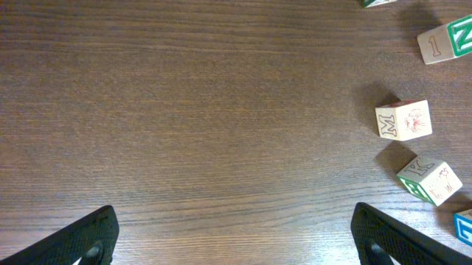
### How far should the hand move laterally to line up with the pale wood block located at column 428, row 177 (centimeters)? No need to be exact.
right: 17 centimeters

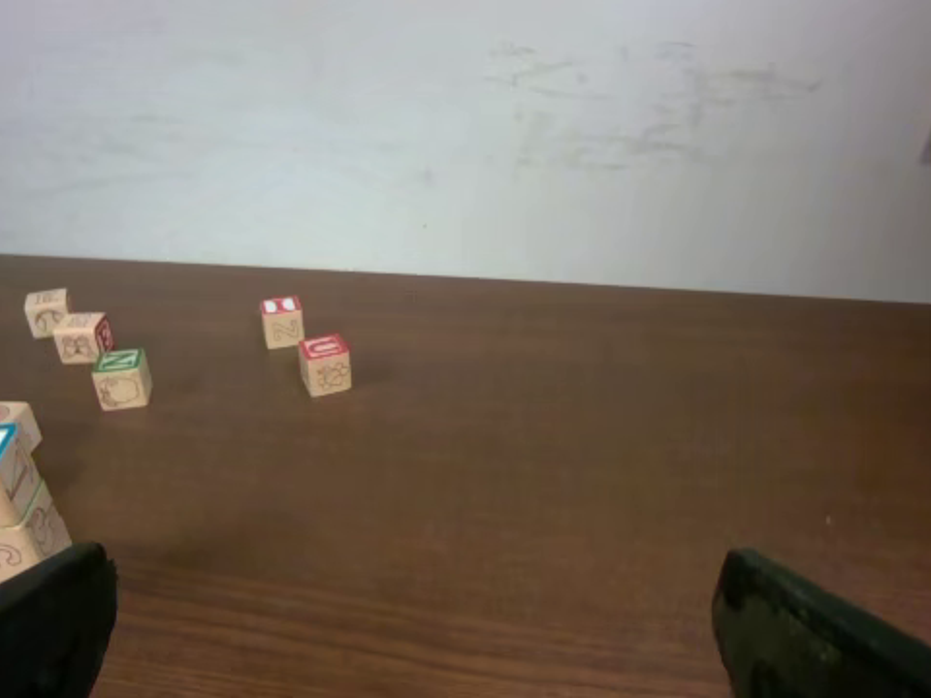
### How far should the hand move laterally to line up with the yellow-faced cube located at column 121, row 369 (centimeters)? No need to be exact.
left: 20 centimeters

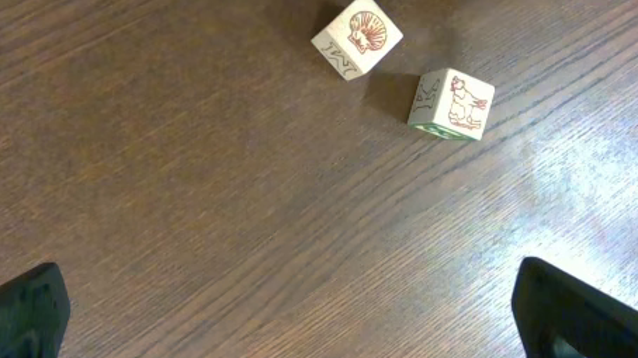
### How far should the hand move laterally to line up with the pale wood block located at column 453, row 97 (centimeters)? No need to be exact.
right: 8 centimeters

